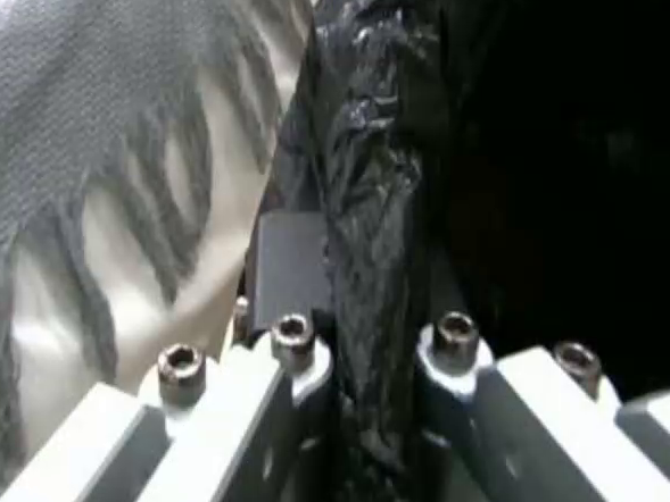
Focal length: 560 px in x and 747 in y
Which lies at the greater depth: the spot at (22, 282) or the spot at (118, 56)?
The spot at (118, 56) lies farther out.

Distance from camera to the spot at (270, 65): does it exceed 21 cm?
Yes.

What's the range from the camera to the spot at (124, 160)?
Roughly 38.1 cm from the viewpoint.

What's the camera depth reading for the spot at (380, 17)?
Roughly 11.3 cm from the viewpoint.

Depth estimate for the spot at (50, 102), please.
I'd estimate 35.4 cm.

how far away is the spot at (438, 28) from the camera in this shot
Roughly 11.4 cm from the viewpoint.

